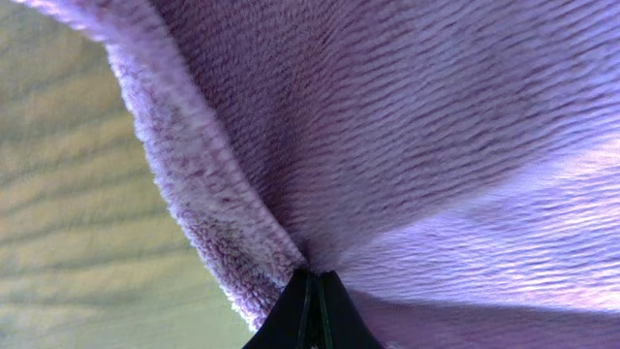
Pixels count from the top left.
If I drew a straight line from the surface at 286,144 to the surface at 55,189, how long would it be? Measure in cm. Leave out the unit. 8.7
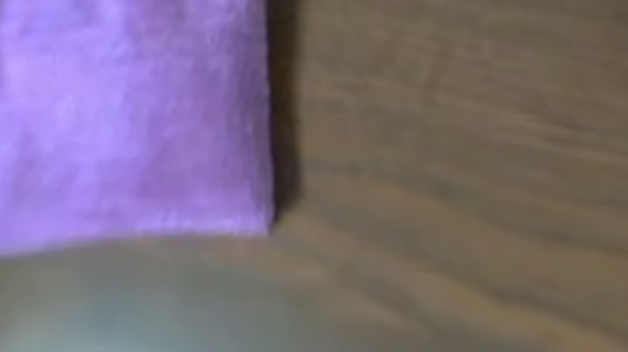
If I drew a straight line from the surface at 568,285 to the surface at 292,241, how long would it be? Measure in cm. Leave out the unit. 9.9
